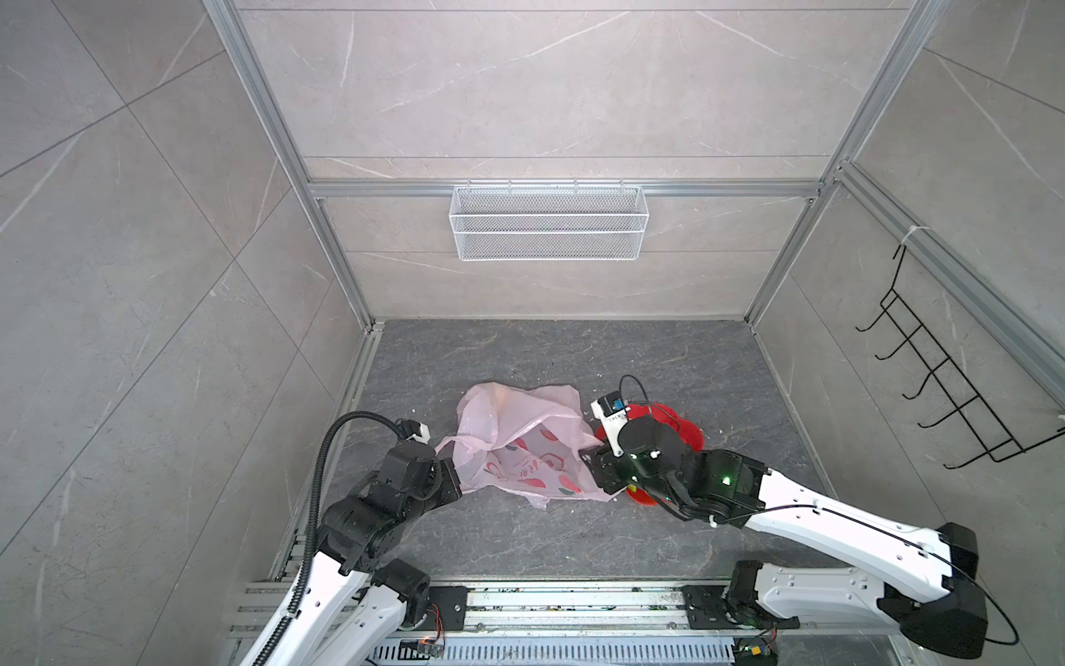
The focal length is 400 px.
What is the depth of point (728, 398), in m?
1.065
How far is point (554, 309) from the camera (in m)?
1.251
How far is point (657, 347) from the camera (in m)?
1.176
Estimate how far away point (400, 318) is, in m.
1.251
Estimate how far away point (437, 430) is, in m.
0.994
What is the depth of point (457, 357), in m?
1.149
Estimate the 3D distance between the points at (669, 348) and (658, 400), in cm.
19.7
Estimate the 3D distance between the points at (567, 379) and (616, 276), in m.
0.328
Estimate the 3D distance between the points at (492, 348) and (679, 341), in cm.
54.8
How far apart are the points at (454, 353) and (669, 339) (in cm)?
62.9
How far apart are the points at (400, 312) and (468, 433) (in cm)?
61.8
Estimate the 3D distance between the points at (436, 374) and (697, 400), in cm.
70.0
